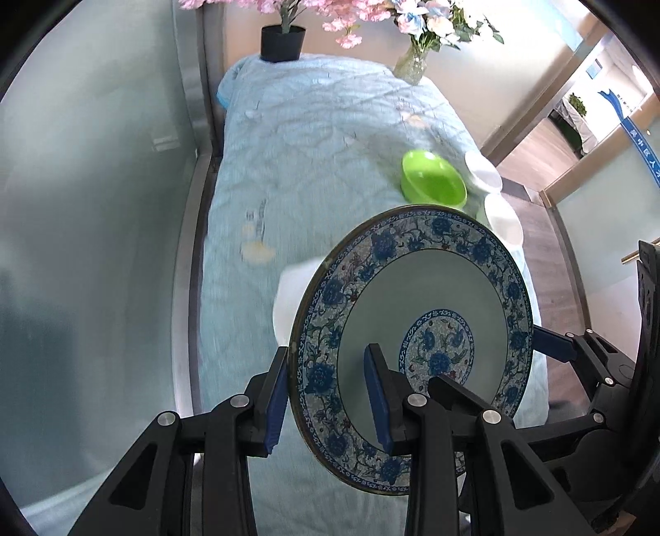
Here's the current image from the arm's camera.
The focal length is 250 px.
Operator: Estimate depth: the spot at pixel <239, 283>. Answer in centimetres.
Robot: 30.5 centimetres
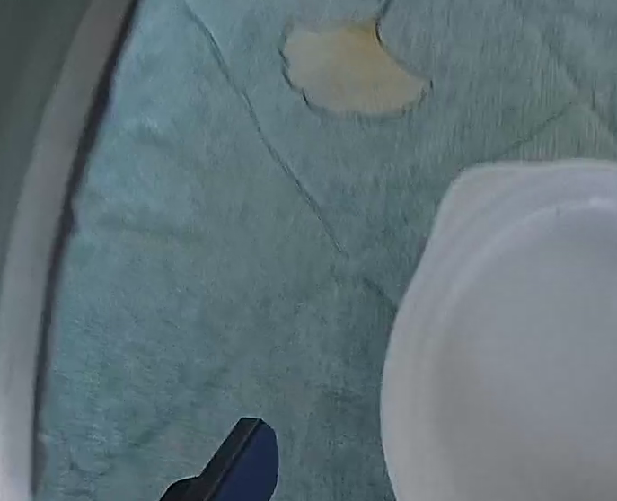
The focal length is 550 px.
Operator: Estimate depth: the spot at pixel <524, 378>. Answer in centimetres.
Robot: 15.6 centimetres
